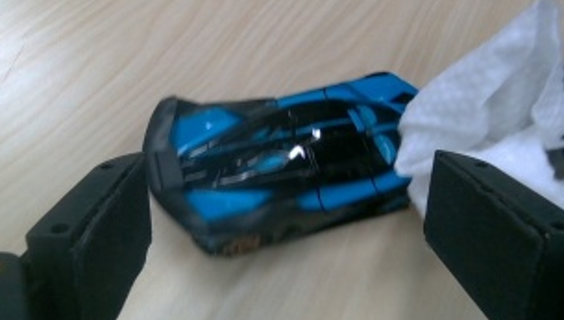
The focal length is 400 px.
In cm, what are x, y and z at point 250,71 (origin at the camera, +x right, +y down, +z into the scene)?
(-1.9, -5.2, 23.5)

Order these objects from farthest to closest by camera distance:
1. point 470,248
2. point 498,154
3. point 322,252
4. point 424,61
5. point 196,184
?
point 424,61 → point 322,252 → point 196,184 → point 498,154 → point 470,248

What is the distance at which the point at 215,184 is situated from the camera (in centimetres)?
15.7

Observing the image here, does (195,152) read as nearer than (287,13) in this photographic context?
Yes

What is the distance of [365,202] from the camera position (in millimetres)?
173

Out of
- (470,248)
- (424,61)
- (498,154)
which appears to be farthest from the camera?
(424,61)

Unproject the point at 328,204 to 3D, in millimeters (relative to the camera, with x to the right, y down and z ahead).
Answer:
(18, 18, 165)

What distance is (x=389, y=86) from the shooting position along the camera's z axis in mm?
206

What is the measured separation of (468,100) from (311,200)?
0.07 meters

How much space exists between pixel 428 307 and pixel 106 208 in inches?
5.75

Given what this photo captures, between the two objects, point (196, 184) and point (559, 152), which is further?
point (196, 184)

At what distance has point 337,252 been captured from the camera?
0.18 meters

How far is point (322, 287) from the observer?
0.17 metres

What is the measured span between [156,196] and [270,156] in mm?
49

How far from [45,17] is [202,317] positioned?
0.21m

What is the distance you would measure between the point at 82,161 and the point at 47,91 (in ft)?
0.18

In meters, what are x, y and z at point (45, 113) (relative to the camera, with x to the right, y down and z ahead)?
(-0.124, -0.024, 0.200)

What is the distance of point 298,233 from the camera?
0.17 m

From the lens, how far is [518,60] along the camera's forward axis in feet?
0.43

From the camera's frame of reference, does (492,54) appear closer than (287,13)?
Yes

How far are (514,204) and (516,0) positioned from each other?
11.65 inches

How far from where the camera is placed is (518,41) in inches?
5.02

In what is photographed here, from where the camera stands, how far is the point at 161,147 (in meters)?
0.16
